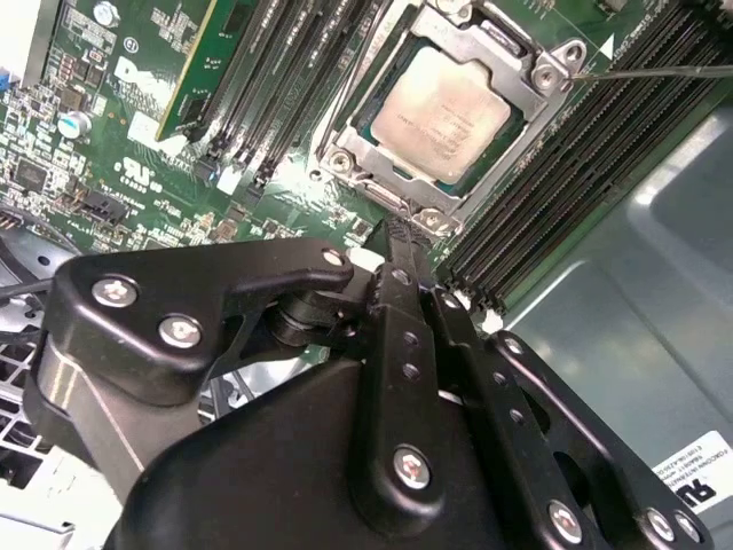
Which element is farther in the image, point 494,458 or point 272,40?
point 272,40

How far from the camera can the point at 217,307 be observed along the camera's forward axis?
0.254 feet

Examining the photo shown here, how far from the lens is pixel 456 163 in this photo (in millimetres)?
182

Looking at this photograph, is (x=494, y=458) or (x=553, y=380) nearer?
(x=494, y=458)

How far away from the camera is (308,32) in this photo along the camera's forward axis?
16.2 cm

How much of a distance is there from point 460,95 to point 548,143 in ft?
0.15

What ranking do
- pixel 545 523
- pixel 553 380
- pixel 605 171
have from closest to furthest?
pixel 545 523, pixel 553 380, pixel 605 171

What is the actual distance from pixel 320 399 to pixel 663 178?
18.7 cm

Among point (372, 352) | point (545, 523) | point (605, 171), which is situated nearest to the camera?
point (545, 523)

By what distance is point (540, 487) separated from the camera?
0.07 meters

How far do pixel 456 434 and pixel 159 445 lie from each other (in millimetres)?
50

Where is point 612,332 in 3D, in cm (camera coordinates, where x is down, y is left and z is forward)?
(2.3, -9.6, 17.5)

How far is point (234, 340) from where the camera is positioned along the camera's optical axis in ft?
0.31

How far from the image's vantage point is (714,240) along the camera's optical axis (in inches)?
6.25

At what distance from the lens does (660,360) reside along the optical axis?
0.15m

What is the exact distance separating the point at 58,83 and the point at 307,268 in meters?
0.14

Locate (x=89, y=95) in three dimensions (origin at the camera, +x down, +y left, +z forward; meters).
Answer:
(-0.069, 0.107, 0.175)

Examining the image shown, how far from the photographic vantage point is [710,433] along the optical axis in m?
0.13

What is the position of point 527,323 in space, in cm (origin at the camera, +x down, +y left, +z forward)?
(2.5, -7.9, 22.0)

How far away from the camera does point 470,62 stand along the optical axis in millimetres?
163

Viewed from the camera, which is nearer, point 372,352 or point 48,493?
point 372,352

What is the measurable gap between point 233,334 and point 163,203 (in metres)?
0.13
